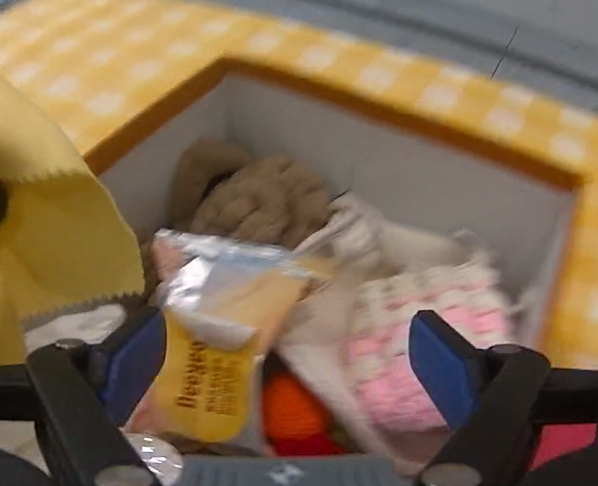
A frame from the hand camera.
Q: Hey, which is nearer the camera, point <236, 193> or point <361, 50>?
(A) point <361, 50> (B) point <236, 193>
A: B
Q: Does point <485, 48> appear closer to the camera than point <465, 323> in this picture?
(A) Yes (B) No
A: B
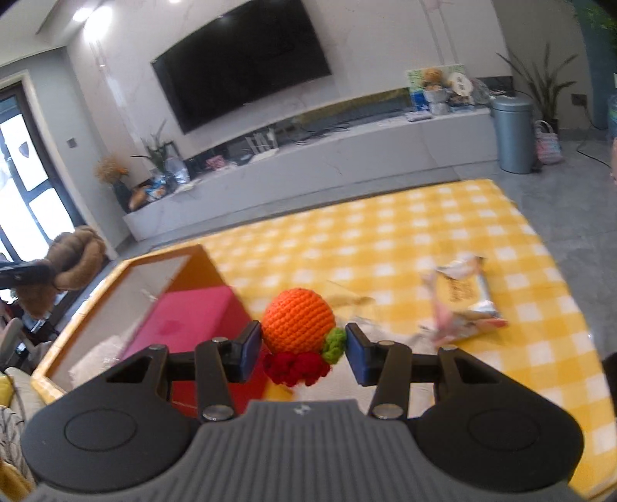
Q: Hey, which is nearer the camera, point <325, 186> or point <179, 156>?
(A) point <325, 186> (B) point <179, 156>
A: A
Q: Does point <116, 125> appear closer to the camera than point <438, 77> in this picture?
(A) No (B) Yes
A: A
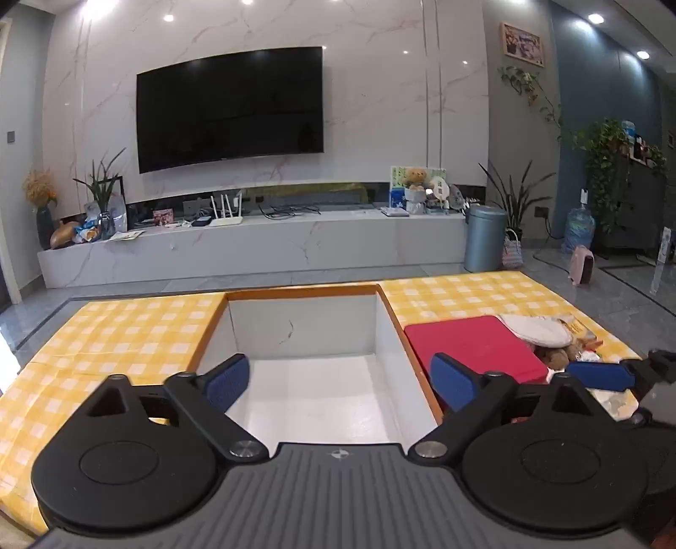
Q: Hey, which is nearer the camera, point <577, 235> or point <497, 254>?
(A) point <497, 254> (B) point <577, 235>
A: A
